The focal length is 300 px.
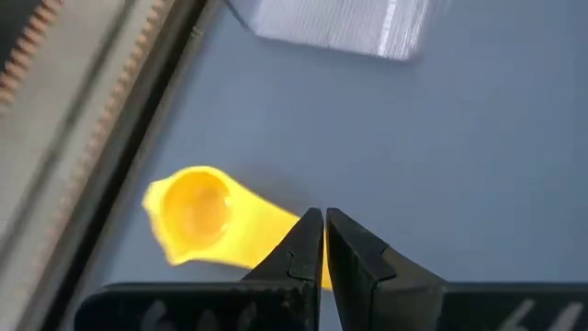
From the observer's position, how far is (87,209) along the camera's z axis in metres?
0.196

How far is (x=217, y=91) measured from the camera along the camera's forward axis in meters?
0.217

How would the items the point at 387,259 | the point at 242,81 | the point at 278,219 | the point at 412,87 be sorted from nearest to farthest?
the point at 387,259 → the point at 278,219 → the point at 412,87 → the point at 242,81

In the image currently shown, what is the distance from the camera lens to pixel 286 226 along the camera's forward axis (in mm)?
167

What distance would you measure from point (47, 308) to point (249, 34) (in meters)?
0.228

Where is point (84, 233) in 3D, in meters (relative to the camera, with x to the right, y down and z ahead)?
(-0.139, 0.042, 0.194)

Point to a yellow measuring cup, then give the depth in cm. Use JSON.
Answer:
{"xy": [197, 213], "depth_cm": 18.3}

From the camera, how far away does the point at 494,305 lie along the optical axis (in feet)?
0.116

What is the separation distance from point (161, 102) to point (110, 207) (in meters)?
0.083

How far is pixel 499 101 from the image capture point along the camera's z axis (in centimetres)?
18.1

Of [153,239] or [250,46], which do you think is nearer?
[153,239]

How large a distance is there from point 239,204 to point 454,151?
5.20 inches

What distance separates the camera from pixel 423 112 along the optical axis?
0.615ft

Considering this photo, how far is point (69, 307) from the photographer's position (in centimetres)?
19.4

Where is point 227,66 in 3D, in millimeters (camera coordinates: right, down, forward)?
(-52, -76, 221)

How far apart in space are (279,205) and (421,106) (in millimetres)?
110

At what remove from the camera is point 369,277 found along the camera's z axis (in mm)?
60

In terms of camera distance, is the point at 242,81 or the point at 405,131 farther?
the point at 242,81
